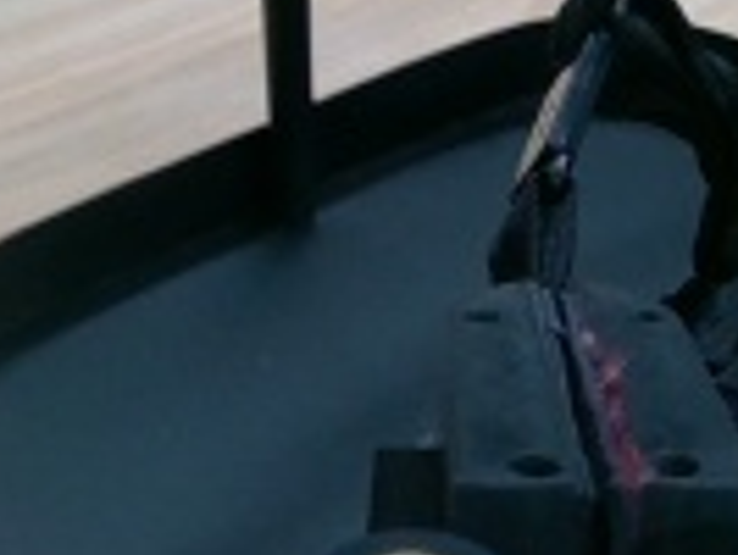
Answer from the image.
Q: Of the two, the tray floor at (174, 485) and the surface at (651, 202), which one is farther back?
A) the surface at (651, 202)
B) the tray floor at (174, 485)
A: A
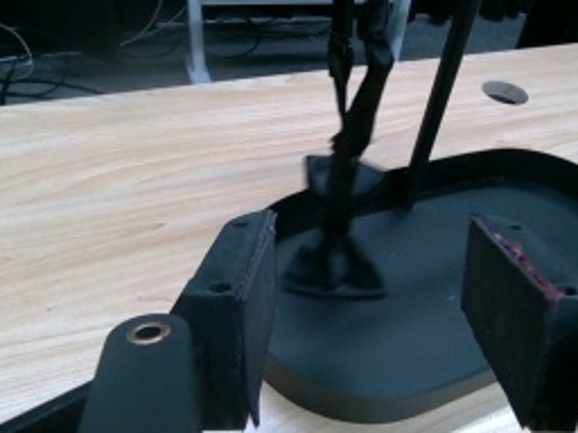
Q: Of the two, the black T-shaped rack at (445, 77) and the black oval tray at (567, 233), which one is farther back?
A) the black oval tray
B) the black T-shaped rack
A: A
